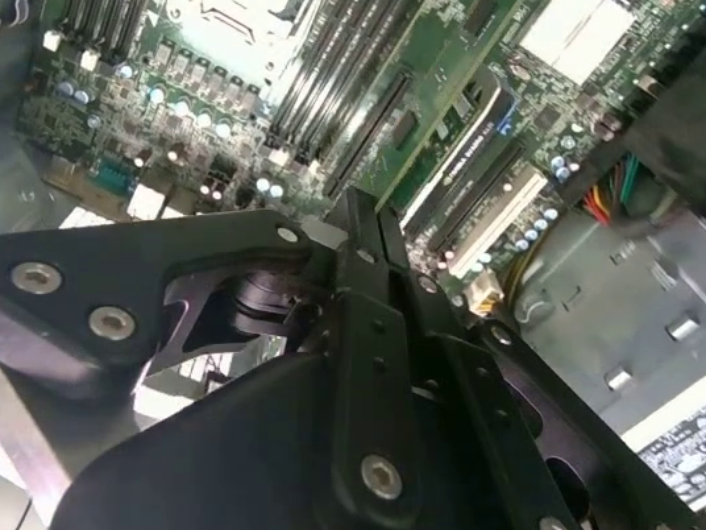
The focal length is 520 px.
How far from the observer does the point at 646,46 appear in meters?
0.285

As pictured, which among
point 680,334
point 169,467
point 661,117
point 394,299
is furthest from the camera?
point 661,117

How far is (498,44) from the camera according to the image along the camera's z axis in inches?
11.11

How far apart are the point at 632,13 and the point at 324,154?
0.595 feet

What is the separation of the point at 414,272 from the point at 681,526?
0.075 m

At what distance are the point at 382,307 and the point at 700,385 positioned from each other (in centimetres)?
19.3

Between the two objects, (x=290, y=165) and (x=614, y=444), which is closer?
(x=614, y=444)

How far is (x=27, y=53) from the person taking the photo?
27.3 cm

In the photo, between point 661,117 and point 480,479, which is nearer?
point 480,479

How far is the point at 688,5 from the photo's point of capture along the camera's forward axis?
27.4 cm

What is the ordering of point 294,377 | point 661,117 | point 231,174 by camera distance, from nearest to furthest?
1. point 294,377
2. point 661,117
3. point 231,174

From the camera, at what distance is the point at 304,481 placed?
0.069m

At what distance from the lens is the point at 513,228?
0.350 meters

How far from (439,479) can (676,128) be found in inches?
9.84

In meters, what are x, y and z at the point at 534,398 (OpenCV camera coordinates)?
(0.038, 0.028, 0.112)

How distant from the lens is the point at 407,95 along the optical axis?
0.970 feet

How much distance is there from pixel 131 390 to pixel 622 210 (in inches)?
11.10

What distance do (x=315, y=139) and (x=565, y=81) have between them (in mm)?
146

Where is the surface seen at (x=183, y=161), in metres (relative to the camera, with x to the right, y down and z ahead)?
(-0.105, -0.064, 0.318)

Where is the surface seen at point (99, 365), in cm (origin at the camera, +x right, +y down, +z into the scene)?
(-3.3, 1.3, 6.7)

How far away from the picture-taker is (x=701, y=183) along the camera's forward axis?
23.5cm

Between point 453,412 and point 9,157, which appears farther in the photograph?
point 9,157

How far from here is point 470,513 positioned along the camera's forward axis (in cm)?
7.5
